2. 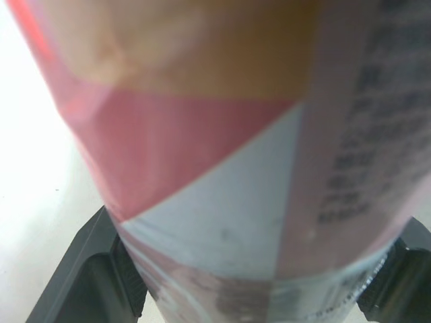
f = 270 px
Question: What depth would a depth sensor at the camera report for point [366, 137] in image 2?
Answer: 46mm

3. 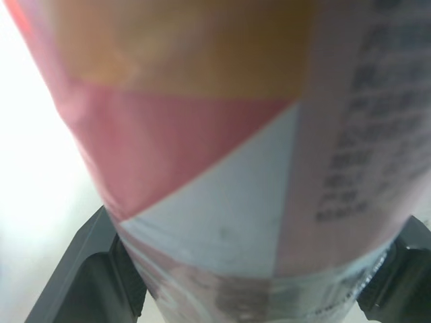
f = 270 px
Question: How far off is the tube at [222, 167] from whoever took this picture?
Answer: 47mm

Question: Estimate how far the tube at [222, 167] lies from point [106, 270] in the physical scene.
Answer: 40mm

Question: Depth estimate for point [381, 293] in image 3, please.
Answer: 63mm

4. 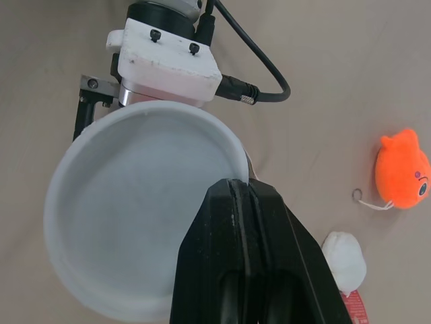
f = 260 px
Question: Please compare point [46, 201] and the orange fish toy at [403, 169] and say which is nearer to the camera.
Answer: point [46, 201]

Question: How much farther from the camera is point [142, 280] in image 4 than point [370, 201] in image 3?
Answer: 42mm

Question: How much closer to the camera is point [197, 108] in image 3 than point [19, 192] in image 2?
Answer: 101mm

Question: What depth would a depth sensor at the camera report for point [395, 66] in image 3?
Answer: 42mm

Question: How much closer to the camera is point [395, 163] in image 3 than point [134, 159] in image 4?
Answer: 46mm

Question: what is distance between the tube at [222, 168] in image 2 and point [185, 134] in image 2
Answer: 9mm

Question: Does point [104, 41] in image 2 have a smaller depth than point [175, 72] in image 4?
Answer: yes

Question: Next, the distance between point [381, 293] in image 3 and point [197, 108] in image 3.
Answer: 62mm

